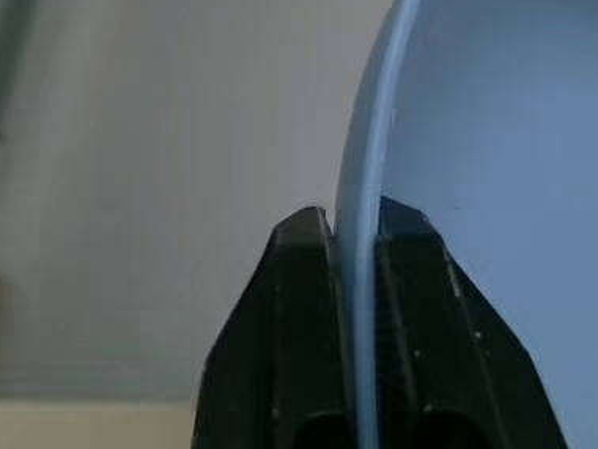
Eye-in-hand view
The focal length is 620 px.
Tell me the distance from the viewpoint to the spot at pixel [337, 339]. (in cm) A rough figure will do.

7cm

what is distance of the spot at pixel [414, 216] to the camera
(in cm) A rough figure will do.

8cm

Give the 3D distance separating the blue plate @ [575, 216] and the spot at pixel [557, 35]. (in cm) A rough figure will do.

4cm

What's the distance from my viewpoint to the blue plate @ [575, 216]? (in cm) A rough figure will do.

14cm

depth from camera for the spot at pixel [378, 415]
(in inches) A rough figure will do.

3in

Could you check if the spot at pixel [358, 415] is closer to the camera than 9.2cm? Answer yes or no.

yes

